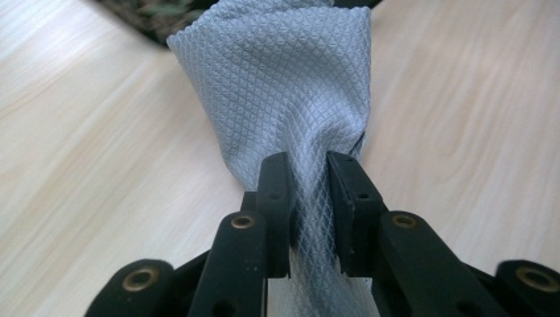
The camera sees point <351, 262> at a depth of 7.1 centimetres.
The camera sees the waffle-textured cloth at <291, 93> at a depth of 8.8 centimetres.
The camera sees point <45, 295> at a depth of 11.0 centimetres.
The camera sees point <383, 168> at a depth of 13.4 centimetres.
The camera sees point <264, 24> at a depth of 7.9 centimetres.
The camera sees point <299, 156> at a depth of 8.7 centimetres.
